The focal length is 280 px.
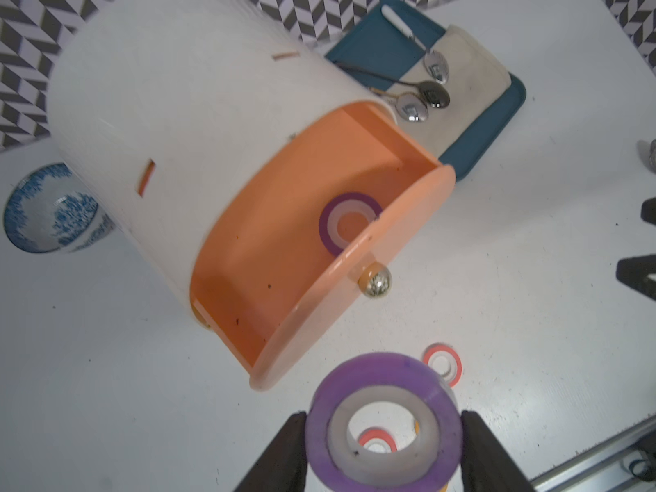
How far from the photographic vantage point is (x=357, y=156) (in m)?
0.241

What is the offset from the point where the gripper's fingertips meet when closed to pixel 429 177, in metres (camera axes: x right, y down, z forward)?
(0.050, -0.096, 0.075)

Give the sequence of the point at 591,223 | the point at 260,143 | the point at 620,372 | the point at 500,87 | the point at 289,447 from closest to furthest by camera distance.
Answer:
the point at 289,447 → the point at 260,143 → the point at 620,372 → the point at 591,223 → the point at 500,87

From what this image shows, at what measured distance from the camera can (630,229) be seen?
352 millimetres

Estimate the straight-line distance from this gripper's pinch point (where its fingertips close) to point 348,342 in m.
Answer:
0.288

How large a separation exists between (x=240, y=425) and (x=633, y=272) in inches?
16.80

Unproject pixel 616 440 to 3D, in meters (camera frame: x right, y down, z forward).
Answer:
(0.365, 0.231, 0.283)

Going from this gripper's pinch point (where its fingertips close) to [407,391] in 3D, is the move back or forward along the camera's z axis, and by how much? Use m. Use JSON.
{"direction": "back", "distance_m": 0.017}

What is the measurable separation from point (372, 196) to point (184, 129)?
13.3cm

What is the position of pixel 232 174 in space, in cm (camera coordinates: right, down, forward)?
(-5.1, -3.6, 16.3)

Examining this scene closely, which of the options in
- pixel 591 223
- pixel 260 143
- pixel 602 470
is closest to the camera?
pixel 260 143

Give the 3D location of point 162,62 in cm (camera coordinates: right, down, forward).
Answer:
(-9.9, -10.5, 19.3)

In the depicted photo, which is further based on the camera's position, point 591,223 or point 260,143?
point 591,223

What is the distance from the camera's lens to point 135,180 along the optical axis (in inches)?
7.46

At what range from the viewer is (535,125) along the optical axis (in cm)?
42.1

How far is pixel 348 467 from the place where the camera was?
7.7 centimetres

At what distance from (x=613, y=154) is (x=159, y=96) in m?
0.591

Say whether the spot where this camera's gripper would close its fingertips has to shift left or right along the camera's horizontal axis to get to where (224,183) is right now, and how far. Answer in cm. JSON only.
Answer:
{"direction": "left", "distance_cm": 6.9}

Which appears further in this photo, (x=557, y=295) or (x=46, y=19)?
(x=46, y=19)

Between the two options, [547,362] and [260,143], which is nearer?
[260,143]

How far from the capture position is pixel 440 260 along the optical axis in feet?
1.261

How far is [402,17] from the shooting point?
508 mm

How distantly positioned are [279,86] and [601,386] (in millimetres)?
487

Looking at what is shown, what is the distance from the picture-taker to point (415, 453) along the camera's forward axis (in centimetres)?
7.8

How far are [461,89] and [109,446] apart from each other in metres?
0.708

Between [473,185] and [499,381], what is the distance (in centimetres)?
27.0

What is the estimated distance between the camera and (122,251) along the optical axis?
45.3 centimetres
